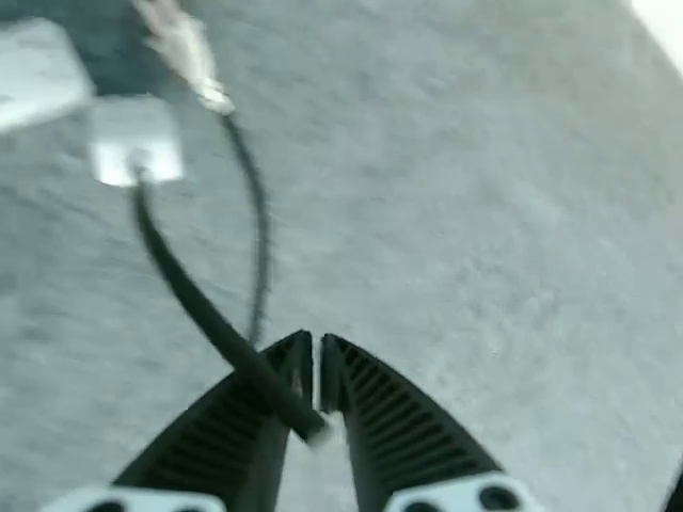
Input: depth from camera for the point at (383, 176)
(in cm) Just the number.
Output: 27.4
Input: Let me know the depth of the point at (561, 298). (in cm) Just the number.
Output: 32.9
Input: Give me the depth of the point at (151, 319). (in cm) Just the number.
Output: 23.5
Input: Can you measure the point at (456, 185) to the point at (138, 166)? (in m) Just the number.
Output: 0.176
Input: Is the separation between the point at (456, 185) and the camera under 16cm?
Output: No.
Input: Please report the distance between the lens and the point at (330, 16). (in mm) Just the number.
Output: 256
